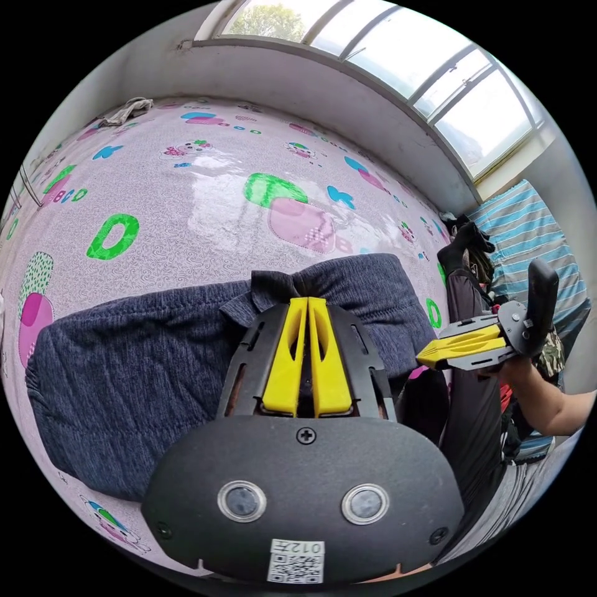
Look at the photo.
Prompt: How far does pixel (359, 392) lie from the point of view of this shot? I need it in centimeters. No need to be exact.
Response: 6 centimeters.

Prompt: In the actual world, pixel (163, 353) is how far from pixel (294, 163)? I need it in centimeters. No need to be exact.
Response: 53 centimeters.

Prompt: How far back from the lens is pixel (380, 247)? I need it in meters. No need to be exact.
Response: 0.39 meters.

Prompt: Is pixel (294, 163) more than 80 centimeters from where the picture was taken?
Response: No.

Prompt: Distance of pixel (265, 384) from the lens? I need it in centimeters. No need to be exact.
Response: 7 centimeters.

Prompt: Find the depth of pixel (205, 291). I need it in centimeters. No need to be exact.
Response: 15 centimeters.

